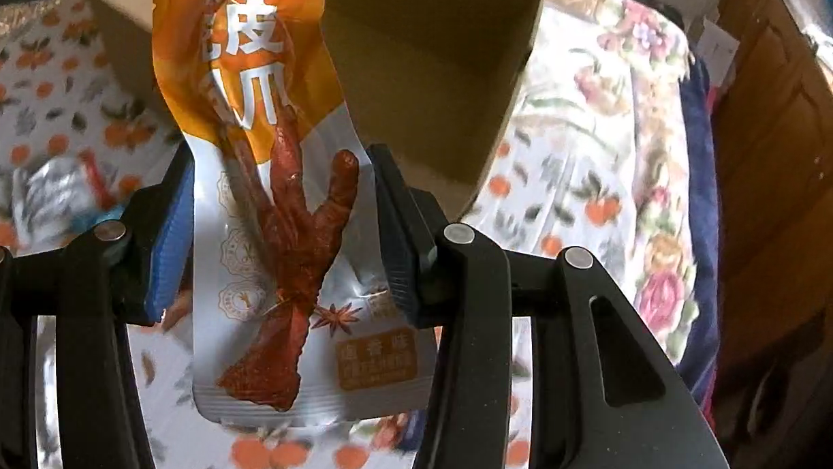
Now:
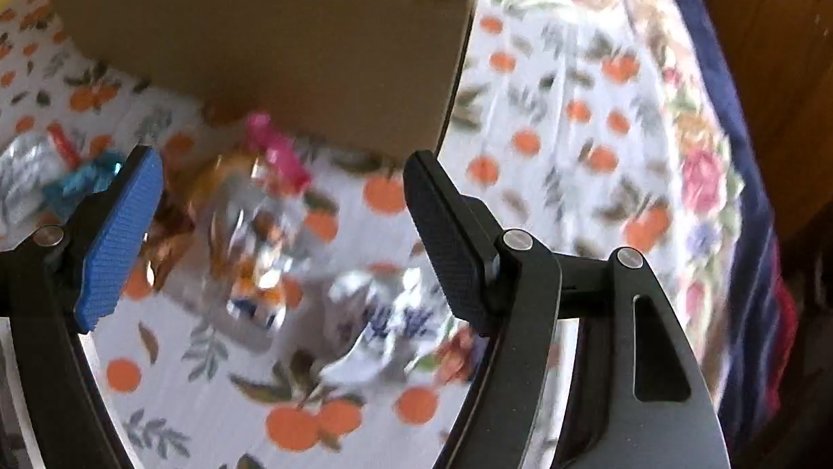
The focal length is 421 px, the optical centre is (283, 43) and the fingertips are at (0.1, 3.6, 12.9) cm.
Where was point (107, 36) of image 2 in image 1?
[147, 78]
